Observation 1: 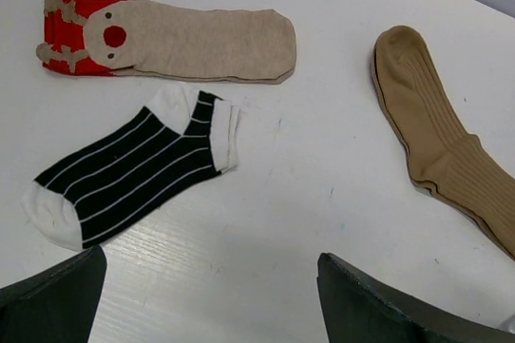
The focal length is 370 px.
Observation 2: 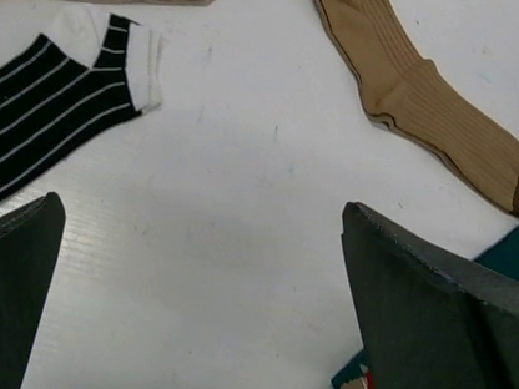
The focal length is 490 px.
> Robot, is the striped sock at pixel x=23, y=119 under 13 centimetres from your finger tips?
No.
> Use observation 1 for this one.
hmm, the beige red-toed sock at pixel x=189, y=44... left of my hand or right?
Left.
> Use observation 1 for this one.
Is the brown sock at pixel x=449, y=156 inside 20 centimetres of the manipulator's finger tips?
No.
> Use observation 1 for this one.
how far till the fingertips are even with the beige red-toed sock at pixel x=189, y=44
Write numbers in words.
Twenty-eight centimetres.
